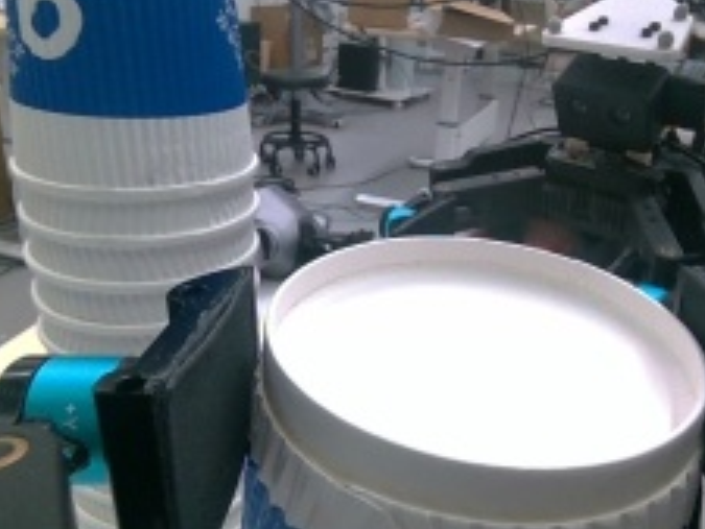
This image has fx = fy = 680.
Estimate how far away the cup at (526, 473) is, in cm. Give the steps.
True size: about 5.5 cm
Edges: (251, 451), (697, 488)
Size in pixels = sqrt((697 - 251)^2 + (488 - 451)^2) = 448 px
Distance = focal length * true size / size in pixels = 680 * 5.5 / 448 = 8.3 cm
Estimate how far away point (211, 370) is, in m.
0.082
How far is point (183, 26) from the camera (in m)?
0.193
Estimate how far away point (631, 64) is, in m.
0.252
